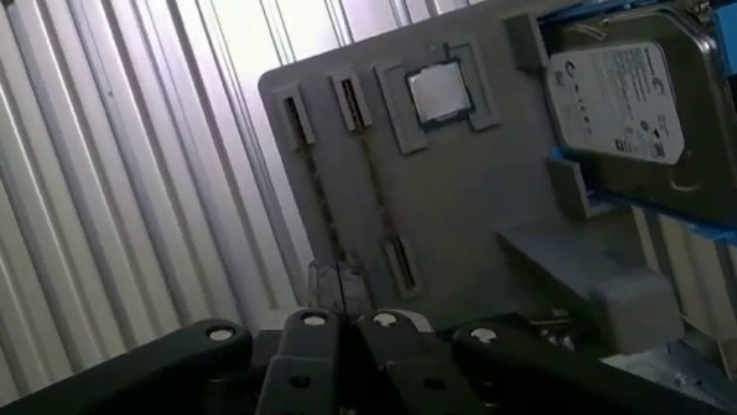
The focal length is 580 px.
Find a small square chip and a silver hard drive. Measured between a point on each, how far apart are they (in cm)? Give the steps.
Small square chip: pixel (437, 94), depth ≈ 35.4 cm
Silver hard drive: pixel (638, 112), depth ≈ 27.4 cm
Offset across the image ≈ 7.8 cm
Depth offset = 35.4 - 27.4 = 8.0 cm
Distance = sqrt(offset across the image^2 + depth offset^2) = sqrt(7.8^2 + 8.0^2) = 11.2 cm
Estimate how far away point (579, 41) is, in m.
0.304
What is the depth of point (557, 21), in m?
0.322
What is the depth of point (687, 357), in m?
0.354
